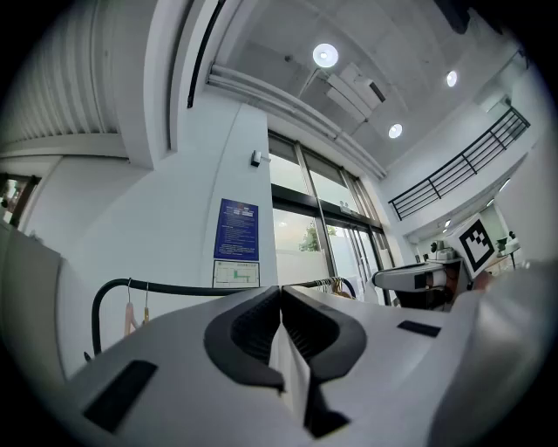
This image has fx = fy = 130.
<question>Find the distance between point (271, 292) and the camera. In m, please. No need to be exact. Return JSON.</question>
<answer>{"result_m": 0.1}</answer>
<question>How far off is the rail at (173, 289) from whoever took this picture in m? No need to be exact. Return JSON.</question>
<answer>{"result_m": 0.3}</answer>
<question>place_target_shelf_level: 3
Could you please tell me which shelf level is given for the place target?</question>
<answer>The place target's shelf level is given as 3.</answer>
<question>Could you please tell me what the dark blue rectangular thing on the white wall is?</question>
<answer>It is a dark blue sign or poster with lines of pale text on it.</answer>
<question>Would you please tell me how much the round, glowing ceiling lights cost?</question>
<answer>I'm sorry, but the photo can't show what the ceiling lights cost, so I can't tell.</answer>
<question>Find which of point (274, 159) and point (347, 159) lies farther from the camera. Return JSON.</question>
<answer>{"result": "point (347, 159)"}</answer>
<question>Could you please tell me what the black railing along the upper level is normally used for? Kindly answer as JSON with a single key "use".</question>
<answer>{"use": "keeping people from falling off the edge of the upper level"}</answer>
